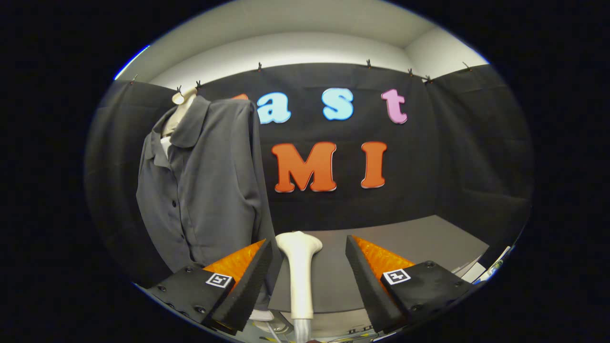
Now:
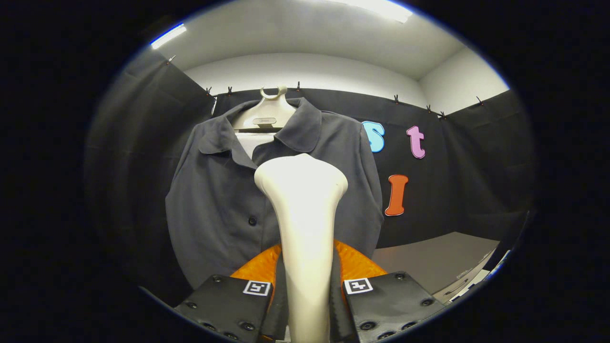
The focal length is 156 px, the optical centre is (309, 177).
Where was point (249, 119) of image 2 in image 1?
[168, 125]
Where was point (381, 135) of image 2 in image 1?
[349, 101]
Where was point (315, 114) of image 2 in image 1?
[199, 110]
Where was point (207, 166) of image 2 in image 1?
[150, 167]
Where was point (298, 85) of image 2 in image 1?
[260, 65]
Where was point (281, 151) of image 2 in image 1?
[178, 149]
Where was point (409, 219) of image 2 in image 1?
[391, 193]
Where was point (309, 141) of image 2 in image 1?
[192, 136]
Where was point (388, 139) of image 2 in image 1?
[358, 105]
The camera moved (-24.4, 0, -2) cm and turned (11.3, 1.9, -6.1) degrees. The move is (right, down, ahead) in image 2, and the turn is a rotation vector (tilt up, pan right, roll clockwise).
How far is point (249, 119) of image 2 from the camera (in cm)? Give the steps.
In image 1: (168, 125)
Lens distortion: too large to triangulate
Depth by eye ≈ 32.0 cm
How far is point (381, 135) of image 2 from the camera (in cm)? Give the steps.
In image 1: (349, 101)
Lens distortion: too large to triangulate
Depth by eye ≈ 103.7 cm
